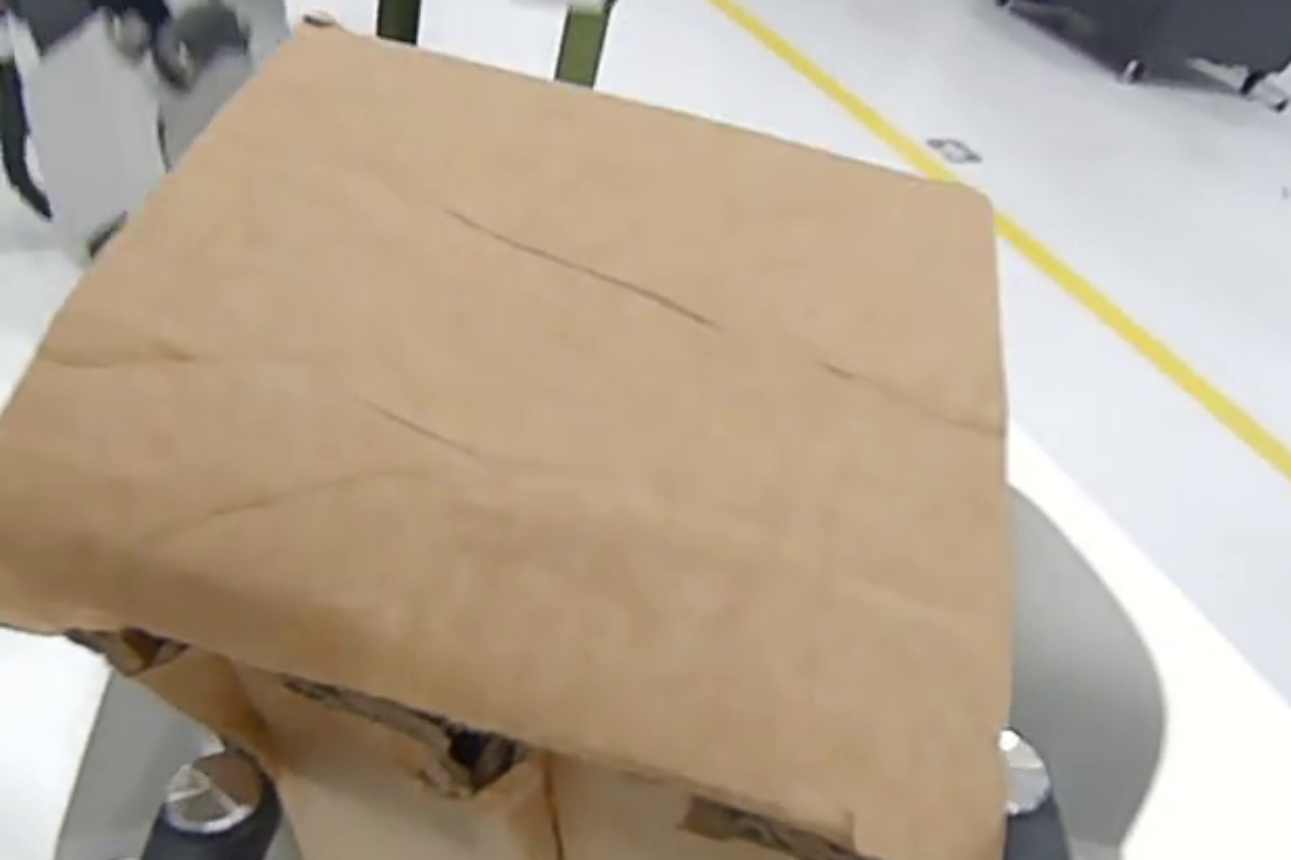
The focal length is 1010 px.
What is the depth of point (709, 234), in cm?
9.9
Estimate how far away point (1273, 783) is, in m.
0.365
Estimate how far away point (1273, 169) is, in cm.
309.5
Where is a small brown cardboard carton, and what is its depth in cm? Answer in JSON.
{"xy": [536, 461], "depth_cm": 8.1}
